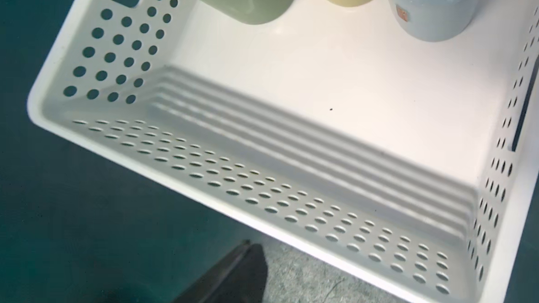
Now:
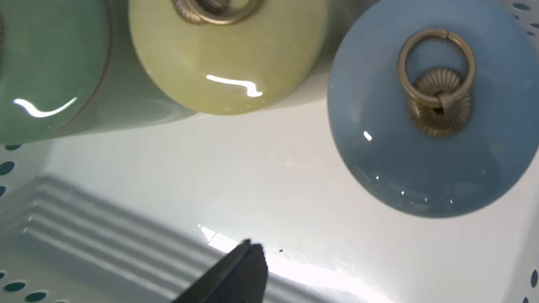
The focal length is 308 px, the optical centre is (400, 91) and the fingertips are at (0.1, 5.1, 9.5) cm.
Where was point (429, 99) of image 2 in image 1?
out of view
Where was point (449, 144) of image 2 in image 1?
out of view
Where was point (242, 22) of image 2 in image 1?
out of view
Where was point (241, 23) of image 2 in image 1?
out of view
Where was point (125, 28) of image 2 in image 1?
out of view
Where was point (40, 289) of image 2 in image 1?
[165, 131]
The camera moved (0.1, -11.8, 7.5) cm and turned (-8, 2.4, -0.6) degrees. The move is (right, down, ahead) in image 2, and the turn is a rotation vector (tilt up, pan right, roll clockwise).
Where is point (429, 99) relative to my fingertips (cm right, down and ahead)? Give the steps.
In image 1: out of view, so can't triangulate
Estimated depth ≈ 9.4 cm
Right of the camera = (x − centre x) × depth / focal length = (429 − 400) × 9.4 / 308 = 0.9 cm
Down from the camera = (y − centre y) × depth / focal length = (99 − 91) × 9.4 / 308 = 0.2 cm
Offset = (right, down, depth) − fingertips = (0.9, 0.2, 9.4) − (0.1, 5.1, 9.5) = (0.8, -4.9, -0.1) cm
Between the fingers? no
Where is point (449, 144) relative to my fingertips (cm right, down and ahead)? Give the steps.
In image 1: out of view, so can't triangulate
Estimated depth ≈ 10.1 cm
Right of the camera = (x − centre x) × depth / focal length = (449 − 400) × 10.1 / 308 = 1.6 cm
Down from the camera = (y − centre y) × depth / focal length = (144 − 91) × 10.1 / 308 = 1.7 cm
Offset = (right, down, depth) − fingertips = (1.6, 1.7, 10.1) − (0.1, 5.1, 9.5) = (1.5, -3.4, 0.6) cm
Between the fingers? no
